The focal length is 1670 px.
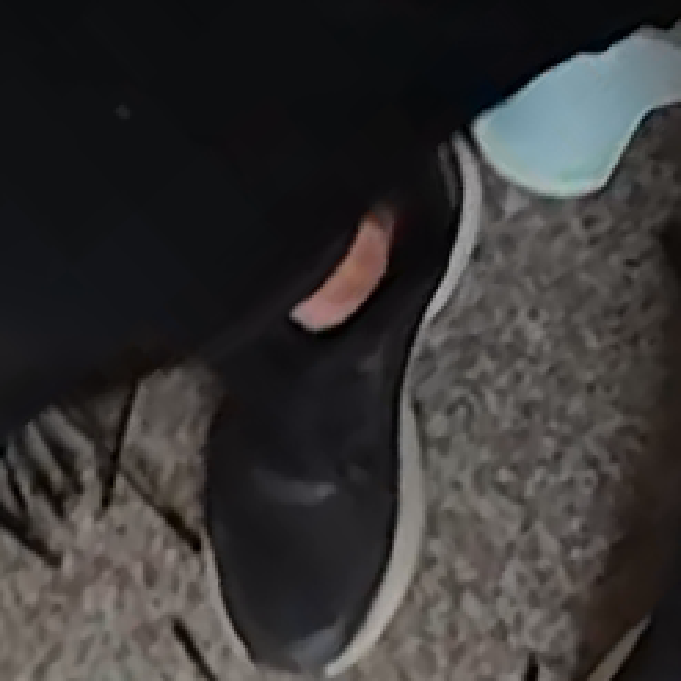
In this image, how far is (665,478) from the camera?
0.755 meters

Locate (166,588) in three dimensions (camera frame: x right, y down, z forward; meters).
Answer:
(-0.077, 0.110, 0.760)

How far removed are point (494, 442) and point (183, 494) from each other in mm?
143

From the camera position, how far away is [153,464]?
773mm

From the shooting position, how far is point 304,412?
0.686m

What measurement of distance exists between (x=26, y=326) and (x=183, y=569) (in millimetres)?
134

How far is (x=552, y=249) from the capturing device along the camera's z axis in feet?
2.535

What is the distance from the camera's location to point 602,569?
743mm

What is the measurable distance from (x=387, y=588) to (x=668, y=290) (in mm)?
187

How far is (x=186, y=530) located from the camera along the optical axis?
0.766 m

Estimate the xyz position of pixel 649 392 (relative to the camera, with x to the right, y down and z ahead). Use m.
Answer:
(0.141, 0.024, 0.754)

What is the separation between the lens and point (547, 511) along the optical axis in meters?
0.752

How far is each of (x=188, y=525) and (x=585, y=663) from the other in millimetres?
188

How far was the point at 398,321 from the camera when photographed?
0.689 metres

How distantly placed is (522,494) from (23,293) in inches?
9.77

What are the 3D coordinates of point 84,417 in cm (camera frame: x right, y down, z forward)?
(-11.6, 3.5, 77.8)

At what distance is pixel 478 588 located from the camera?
751 mm

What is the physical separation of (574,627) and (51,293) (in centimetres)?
28.4
